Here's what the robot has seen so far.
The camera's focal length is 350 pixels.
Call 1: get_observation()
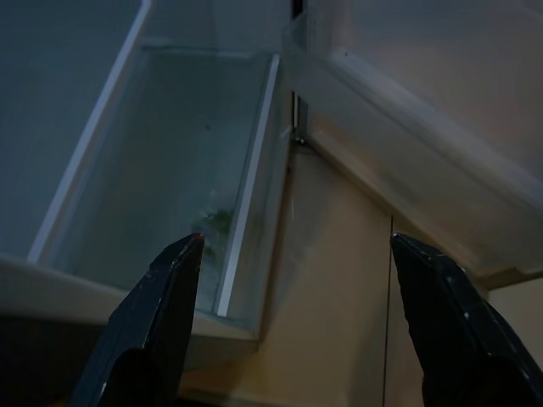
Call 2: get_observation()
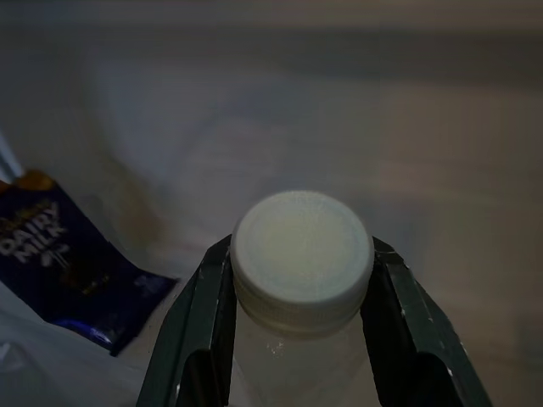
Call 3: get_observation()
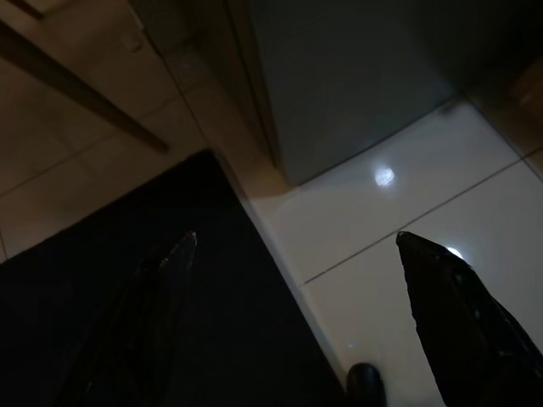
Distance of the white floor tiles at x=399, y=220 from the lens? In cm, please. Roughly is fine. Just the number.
75
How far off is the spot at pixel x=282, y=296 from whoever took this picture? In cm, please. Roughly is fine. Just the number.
72
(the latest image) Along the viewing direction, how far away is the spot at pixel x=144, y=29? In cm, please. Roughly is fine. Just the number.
91
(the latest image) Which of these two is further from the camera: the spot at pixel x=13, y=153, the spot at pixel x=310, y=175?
spot at pixel x=13, y=153
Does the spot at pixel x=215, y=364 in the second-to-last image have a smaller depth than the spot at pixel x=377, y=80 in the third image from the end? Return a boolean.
True
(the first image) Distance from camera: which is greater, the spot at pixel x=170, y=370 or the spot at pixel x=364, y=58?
spot at pixel x=364, y=58
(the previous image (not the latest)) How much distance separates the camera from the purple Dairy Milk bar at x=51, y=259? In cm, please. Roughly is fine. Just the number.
16
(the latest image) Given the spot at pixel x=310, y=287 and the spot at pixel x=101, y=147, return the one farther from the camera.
spot at pixel x=101, y=147
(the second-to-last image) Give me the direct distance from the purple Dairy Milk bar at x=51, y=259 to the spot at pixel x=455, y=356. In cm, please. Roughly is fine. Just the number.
17
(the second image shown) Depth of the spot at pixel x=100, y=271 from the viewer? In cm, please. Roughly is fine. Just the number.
19
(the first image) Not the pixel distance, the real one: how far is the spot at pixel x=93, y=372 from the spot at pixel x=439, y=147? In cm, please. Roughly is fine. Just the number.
30
